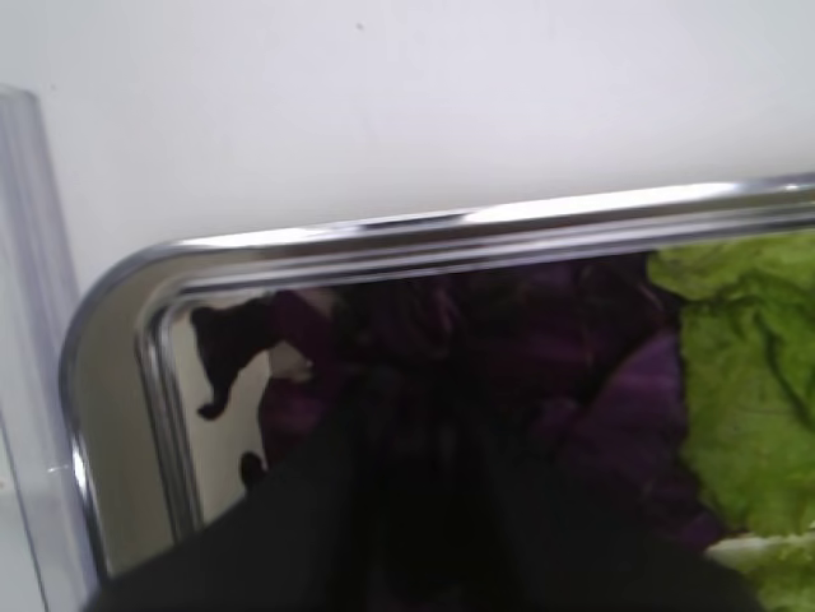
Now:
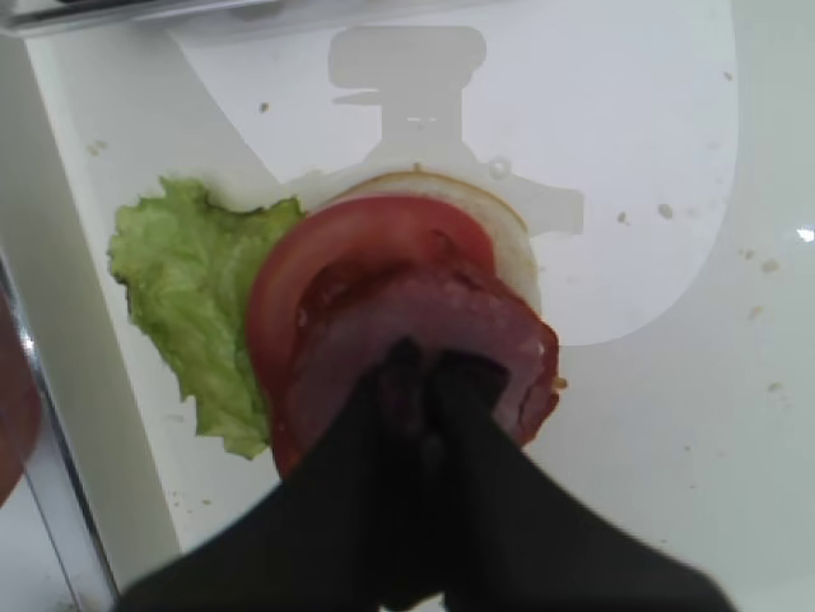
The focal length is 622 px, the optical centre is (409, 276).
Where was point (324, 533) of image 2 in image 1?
on the gripper
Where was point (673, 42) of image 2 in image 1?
out of view
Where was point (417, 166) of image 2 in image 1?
out of view
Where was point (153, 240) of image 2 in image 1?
out of view
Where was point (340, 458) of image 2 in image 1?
on the gripper
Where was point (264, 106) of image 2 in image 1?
out of view
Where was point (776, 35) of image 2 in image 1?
out of view
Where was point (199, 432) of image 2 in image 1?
out of view
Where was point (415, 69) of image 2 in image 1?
out of view
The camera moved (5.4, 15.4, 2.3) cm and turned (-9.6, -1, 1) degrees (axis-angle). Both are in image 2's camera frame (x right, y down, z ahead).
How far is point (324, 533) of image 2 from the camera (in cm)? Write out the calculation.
In image 1: it moves with the camera, so can't triangulate
Estimated depth ≈ 6.7 cm
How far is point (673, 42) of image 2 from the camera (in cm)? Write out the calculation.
In image 1: out of view, so can't triangulate
Estimated depth ≈ 15.6 cm
